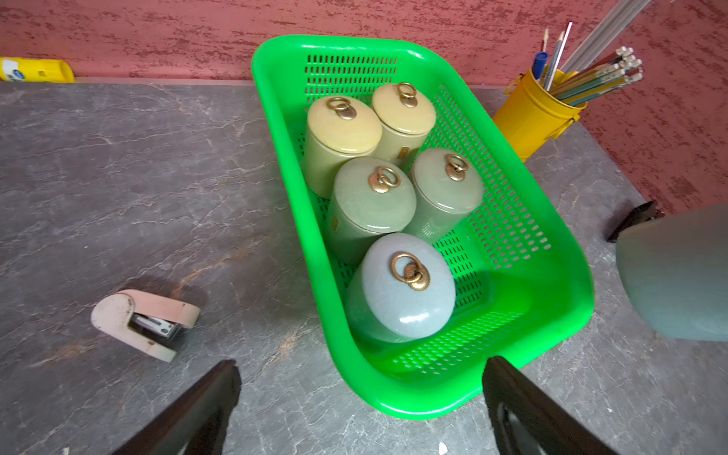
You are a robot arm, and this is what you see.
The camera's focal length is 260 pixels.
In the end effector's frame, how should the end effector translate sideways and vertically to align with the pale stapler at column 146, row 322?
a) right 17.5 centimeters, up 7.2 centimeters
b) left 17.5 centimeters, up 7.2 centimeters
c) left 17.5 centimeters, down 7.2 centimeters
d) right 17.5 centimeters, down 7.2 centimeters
c) left 17.5 centimeters, down 7.2 centimeters

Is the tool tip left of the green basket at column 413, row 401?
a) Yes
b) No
a) Yes

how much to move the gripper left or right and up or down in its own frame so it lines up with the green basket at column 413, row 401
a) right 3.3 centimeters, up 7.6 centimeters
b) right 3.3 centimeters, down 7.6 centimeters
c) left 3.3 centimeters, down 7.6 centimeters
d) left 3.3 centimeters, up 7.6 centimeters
b) right 3.3 centimeters, down 7.6 centimeters

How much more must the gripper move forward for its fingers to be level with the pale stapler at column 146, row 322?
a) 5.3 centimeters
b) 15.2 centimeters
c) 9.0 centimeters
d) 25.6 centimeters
c) 9.0 centimeters

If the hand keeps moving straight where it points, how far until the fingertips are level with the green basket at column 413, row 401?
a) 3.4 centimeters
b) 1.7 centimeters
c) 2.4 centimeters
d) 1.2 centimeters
a) 3.4 centimeters

